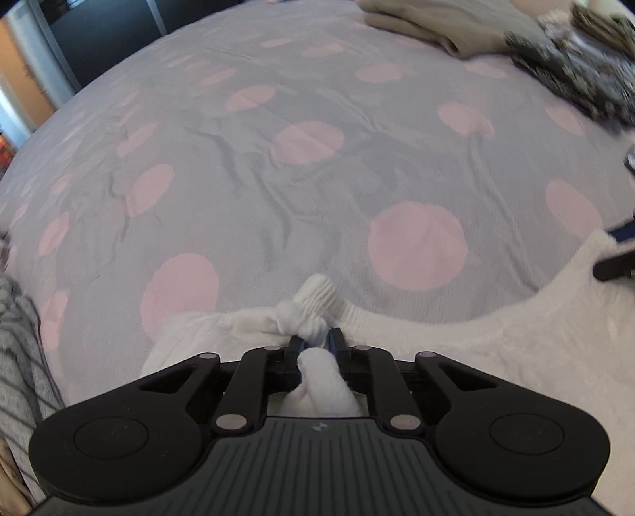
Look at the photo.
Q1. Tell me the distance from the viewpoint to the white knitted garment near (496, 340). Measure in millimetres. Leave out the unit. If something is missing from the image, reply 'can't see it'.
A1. 141

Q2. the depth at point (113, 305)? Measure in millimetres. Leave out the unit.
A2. 206

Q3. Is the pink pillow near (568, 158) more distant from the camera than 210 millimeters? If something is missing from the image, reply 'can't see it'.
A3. can't see it

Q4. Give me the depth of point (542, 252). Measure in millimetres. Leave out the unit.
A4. 178

